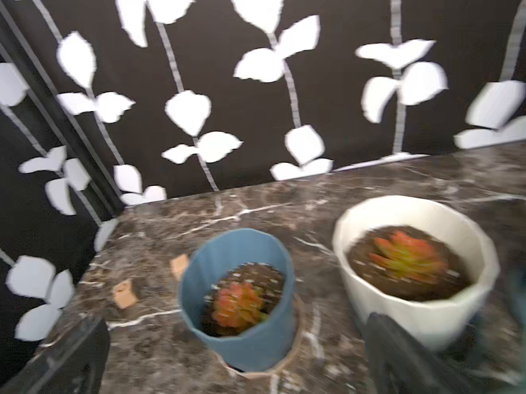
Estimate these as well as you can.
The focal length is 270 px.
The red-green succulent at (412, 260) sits 27.3 cm from the gripper's fingertips.
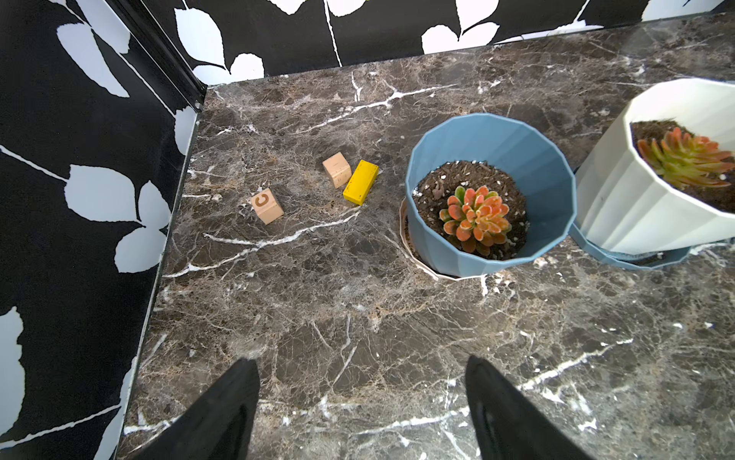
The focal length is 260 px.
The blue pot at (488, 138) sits 24.8 cm from the gripper's fingertips.
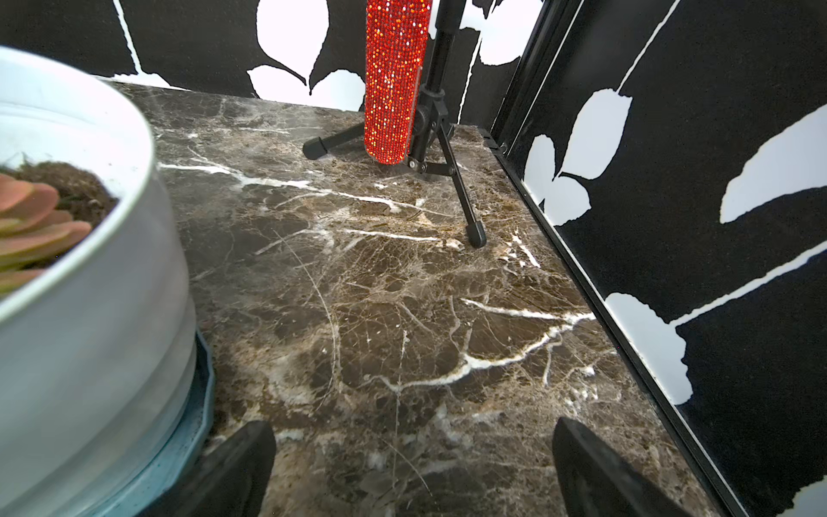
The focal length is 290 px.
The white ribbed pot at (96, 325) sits 8.6 cm from the gripper's fingertips.
